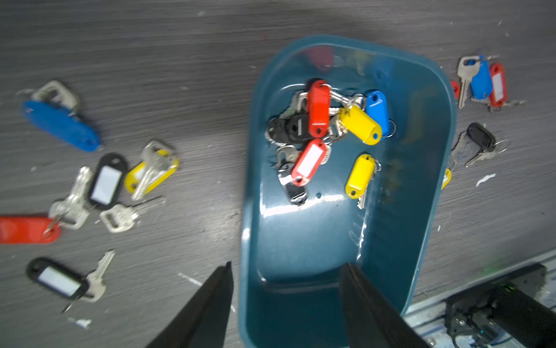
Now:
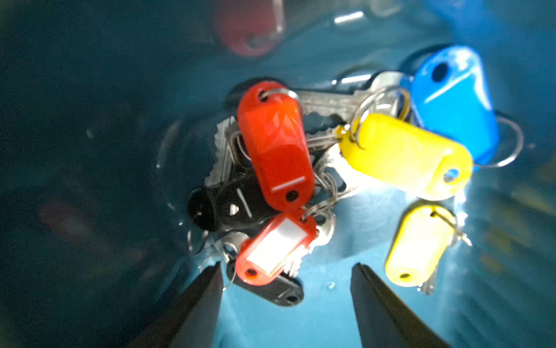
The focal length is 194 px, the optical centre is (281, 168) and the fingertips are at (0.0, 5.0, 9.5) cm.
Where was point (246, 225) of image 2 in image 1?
[296, 142]
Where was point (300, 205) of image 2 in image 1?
[321, 137]
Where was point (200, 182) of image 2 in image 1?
[277, 115]
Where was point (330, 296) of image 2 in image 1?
[318, 200]
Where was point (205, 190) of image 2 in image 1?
[278, 119]
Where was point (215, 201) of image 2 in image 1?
[285, 123]
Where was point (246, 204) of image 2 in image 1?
[300, 128]
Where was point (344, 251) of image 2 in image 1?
[329, 174]
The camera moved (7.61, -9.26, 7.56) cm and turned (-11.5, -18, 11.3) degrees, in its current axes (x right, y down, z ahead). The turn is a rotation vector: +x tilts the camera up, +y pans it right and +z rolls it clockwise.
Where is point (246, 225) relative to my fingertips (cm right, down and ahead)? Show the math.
Match in image 1: (296, 142)
Lens distortion: small
Corrected for the turn = (296, 142) rotated by (11.5, 18, -11.3) degrees = (353, 88)
Parallax in y = 88 - 225 = -137 px
Pixels from centre = 88 - 168 = -80 px
Depth = (focal length · move down - pixels from centre · move ahead) / parallax = (194 · (-9.26) - (-80) · 7.56) / (-137) = (-1796.44 - (-604.8)) / (-137) = -1191.64 / (-137) = 8.7 cm
Right of the camera ≈ -1.6 cm
Down from the camera ≈ 2.4 cm
From the fingertips = (right, down, depth) - fingertips = (-1.6, 2.4, 8.7) - (0.0, 5.0, 9.5) = (-1.6, -2.6, -0.8) cm
Between the fingers? no
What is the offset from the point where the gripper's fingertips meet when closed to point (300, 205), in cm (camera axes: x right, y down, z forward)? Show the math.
Match in image 1: (321, 137)
Lens distortion: small
Corrected for the turn = (321, 137) rotated by (11.5, 18, -11.3) degrees = (383, 73)
Parallax in y = 73 - 205 = -132 px
Pixels from centre = 73 - 168 = -95 px
Depth = (focal length · move down - pixels from centre · move ahead) / parallax = (194 · (-9.26) - (-95) · 7.56) / (-132) = (-1796.44 - (-718.2)) / (-132) = -1078.24 / (-132) = 8.2 cm
Right of the camera = (x - centre x) · depth / focal length = (300 - 281) · 8.2 / 194 = 0.8 cm
Down from the camera = (y - centre y) · depth / focal length = (205 - 168) · 8.2 / 194 = 1.6 cm
From the fingertips = (right, down, depth) - fingertips = (0.8, 1.6, 8.2) - (0.0, 5.0, 9.5) = (0.8, -3.4, -1.3) cm
Between the fingers? no
